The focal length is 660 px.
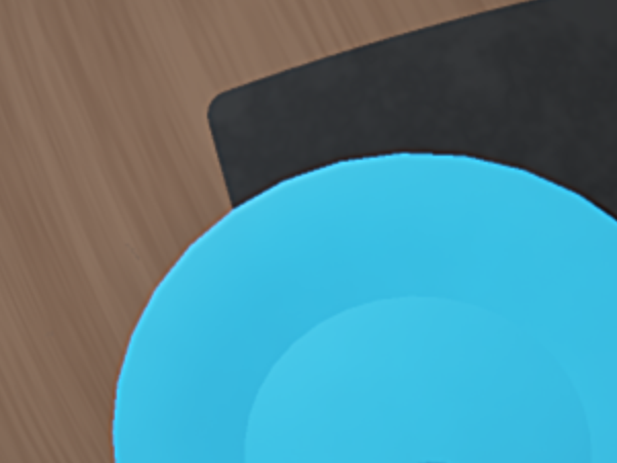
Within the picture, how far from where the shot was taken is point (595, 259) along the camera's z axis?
222mm

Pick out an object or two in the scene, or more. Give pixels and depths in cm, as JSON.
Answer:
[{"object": "plate", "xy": [419, 408], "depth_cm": 24.9}]

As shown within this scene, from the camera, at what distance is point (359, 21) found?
9.88 inches

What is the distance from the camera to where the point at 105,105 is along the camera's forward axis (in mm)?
272

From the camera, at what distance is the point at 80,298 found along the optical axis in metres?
0.28

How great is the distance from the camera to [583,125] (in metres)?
0.24

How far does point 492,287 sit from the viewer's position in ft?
0.78

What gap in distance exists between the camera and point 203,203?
0.27 meters

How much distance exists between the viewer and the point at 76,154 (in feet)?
0.91
